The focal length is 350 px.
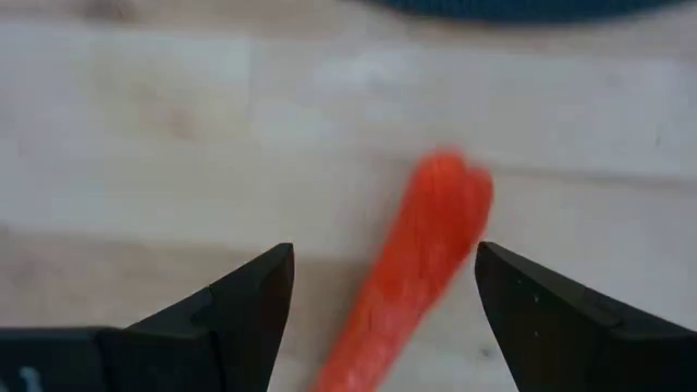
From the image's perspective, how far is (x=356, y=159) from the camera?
145 millimetres

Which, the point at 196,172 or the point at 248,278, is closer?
the point at 248,278

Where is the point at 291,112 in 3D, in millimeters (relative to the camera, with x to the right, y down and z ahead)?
(-25, -35, 144)

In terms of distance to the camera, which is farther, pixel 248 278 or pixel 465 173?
pixel 465 173

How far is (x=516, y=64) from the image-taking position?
0.448 ft

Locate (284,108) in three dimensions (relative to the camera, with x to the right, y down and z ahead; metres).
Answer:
(-0.028, -0.036, 0.144)

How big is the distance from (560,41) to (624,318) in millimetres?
113

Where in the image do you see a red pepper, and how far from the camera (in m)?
(427, 261), 0.135 m

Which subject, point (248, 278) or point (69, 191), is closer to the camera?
point (248, 278)

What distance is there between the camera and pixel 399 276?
13.6 cm

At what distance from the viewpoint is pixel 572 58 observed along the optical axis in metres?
0.135

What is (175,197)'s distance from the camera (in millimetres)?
151

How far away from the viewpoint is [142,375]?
0.135ft

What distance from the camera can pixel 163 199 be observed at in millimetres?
152

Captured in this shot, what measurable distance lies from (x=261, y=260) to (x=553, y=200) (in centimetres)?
11.8

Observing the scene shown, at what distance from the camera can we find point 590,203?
14.2 cm

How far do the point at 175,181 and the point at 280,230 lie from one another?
0.049m

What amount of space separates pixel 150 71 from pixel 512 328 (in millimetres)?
160
